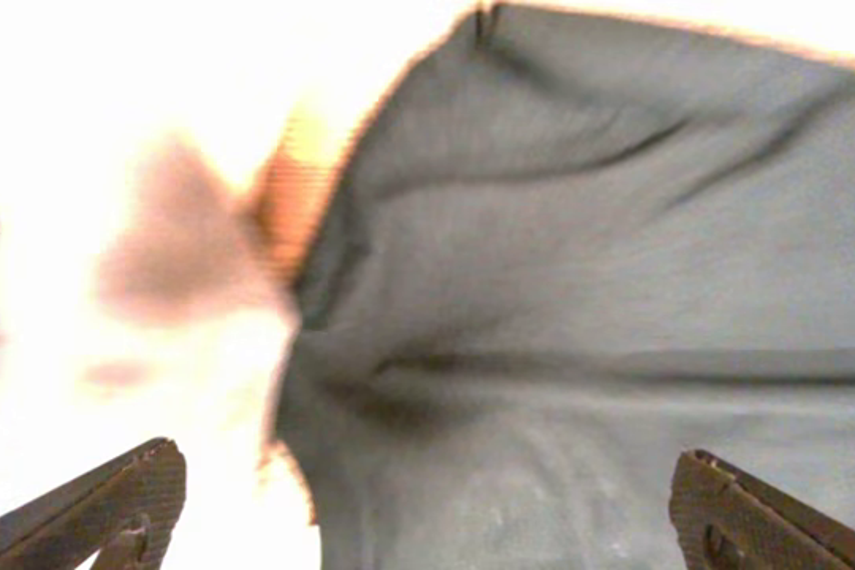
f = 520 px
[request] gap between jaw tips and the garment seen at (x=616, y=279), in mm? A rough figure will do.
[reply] 144 millimeters
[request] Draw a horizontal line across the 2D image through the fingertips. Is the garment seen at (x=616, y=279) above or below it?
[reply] above
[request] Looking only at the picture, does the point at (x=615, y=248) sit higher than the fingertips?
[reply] yes
